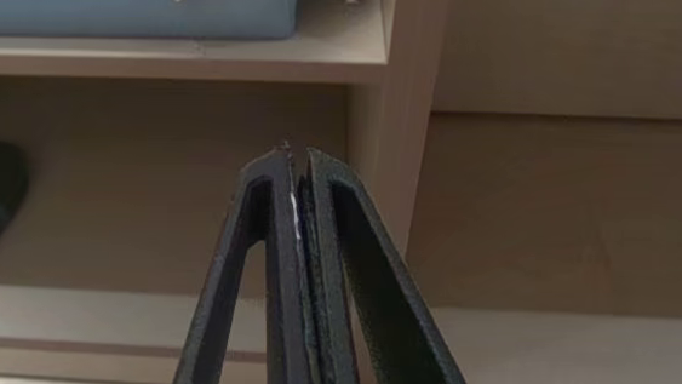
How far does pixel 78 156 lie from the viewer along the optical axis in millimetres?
1034

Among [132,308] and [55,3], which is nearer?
[55,3]

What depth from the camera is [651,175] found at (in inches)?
46.47

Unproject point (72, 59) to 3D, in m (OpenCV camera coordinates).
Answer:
(-0.208, -0.103, 0.589)

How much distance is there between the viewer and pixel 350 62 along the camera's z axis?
60.0 centimetres

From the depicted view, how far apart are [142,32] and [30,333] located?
0.40 m

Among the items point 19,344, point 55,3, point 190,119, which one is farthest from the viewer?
point 190,119

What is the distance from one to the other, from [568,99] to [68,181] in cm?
74.6

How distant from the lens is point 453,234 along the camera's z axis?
42.18 inches

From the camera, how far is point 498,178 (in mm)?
1158

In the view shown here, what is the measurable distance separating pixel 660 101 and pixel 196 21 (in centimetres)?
87.2

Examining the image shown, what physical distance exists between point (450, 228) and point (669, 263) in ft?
0.89

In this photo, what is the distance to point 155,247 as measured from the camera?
3.018 ft

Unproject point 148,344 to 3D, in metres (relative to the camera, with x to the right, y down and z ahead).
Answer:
(-0.206, 0.162, 0.818)

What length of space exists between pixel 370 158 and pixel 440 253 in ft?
1.23

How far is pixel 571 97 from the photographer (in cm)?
124.4

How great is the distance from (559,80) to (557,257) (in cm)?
30.5

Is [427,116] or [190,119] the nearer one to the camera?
[427,116]

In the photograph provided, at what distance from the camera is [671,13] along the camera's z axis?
116.0 cm

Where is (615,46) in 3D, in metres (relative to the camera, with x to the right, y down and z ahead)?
(0.383, -0.207, 1.192)

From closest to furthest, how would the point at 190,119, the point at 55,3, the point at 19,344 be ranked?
1. the point at 55,3
2. the point at 19,344
3. the point at 190,119

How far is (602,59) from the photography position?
120.6cm
